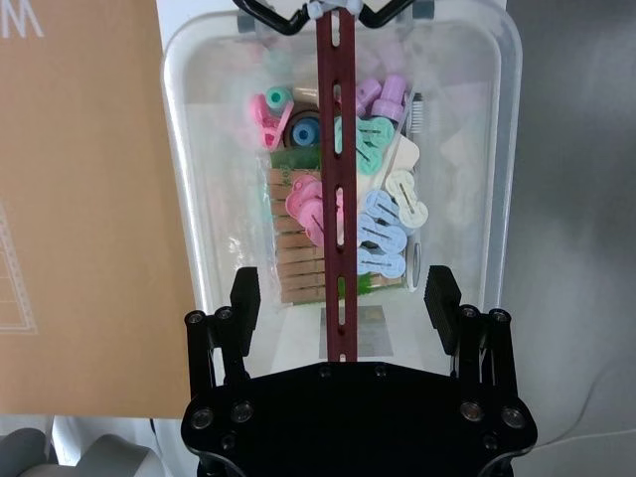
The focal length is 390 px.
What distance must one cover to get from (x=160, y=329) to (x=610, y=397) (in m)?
1.16

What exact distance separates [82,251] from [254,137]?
28.0cm

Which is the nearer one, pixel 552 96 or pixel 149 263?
pixel 149 263

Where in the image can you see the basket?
[224,210]

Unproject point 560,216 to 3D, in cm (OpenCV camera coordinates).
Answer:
(57.7, -5.4, 91.3)

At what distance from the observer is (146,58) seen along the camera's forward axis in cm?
39.4

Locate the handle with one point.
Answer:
(336,179)

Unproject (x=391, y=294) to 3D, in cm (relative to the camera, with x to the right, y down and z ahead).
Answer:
(7.7, 5.7, 40.0)

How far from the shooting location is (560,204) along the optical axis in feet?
2.97

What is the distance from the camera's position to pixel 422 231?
379 millimetres

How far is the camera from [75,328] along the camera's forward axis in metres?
0.50

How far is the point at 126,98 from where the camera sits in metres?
0.41

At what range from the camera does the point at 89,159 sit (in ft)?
1.41

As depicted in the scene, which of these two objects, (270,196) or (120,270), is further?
(120,270)

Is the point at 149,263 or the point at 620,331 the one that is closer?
the point at 149,263

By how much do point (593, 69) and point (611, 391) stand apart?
81.3 cm

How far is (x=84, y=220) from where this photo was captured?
45.5 cm

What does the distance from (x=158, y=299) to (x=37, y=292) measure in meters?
0.16

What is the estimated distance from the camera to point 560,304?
97.0 centimetres
